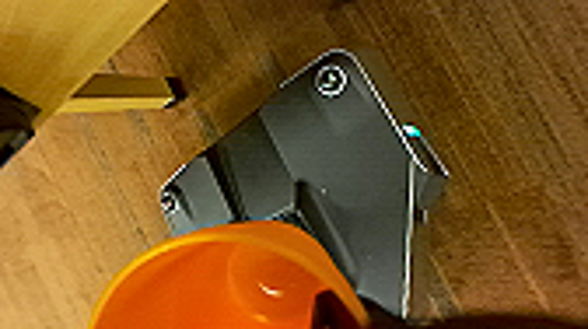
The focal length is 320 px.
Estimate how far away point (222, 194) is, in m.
0.74
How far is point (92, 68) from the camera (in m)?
0.30
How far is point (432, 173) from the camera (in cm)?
52.8
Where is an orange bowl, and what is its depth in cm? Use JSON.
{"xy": [218, 281], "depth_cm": 15.6}
